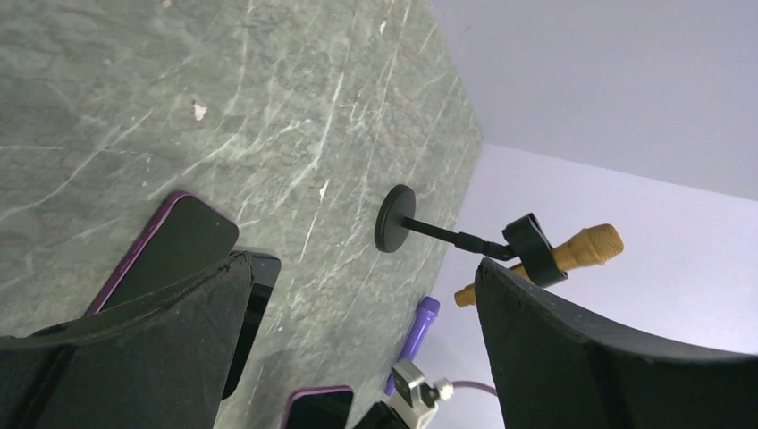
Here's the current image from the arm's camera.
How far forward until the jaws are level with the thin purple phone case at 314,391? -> 2.3cm.
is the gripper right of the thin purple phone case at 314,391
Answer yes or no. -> Yes.
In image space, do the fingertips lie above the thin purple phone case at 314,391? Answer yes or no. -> Yes.
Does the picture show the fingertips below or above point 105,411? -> Above.
